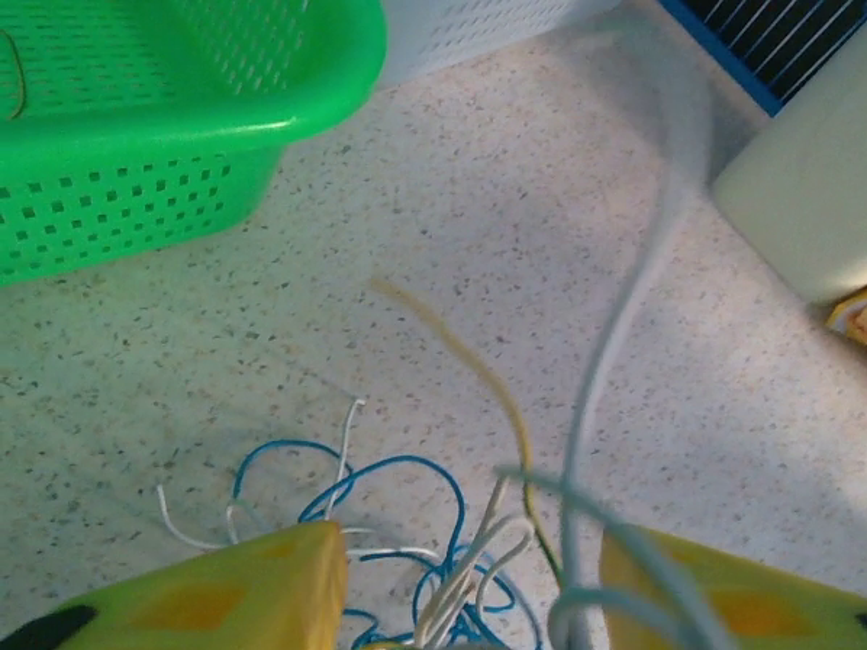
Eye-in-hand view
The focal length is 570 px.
1. Which thirds line could the green basket at (152,112) reach without crossing the centre of the frame: right or left?
left
2. If the centre marker had to be moved to sit on the green basket at (152,112), should the marker go left or right?
left
